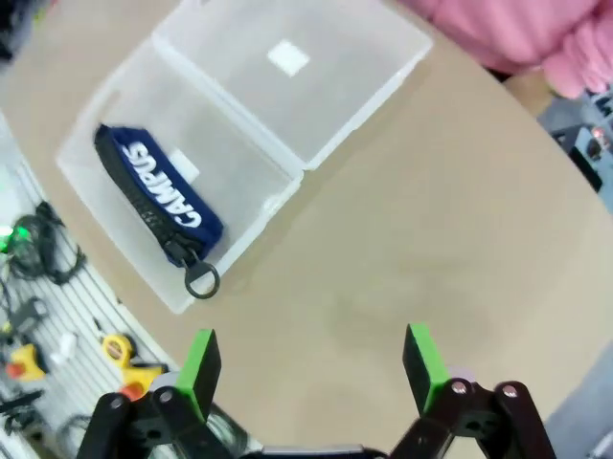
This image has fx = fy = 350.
Where along the depth axis is the spot at <175, 189>, counting from the camera? Use centimeters. Just the number.
42.3
Figure out whether the spot at <57, 359> or the spot at <535, 323> is nearer the camera.
spot at <535, 323>
Would you say the spot at <134, 377> sits under 40 cm away from the camera? Yes or no?
No
camera to the spot at <542, 187> distance pls
Use centimeters. Just the number.
39.0
